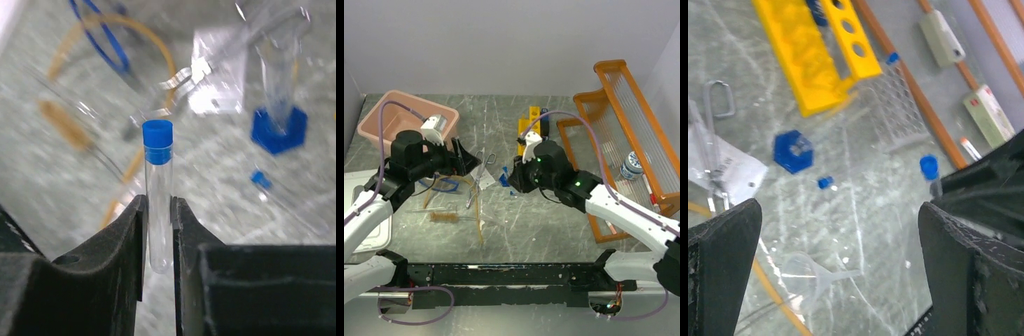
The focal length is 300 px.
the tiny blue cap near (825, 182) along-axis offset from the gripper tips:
15.2 cm
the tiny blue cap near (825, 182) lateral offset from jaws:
left by 2.9 cm
